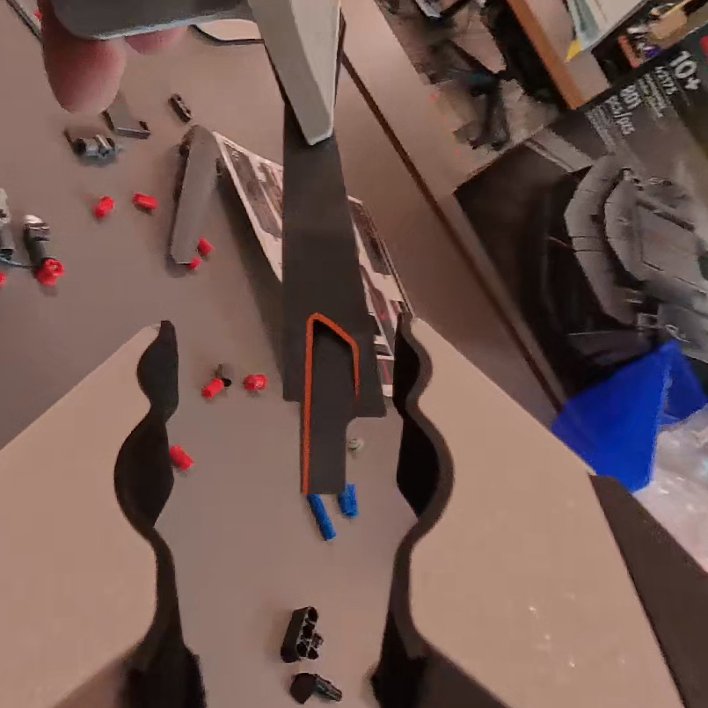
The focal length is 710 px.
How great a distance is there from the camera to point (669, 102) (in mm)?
588

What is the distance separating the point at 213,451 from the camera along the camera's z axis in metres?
0.285

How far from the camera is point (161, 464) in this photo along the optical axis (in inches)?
4.19

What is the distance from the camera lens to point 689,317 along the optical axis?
621 millimetres
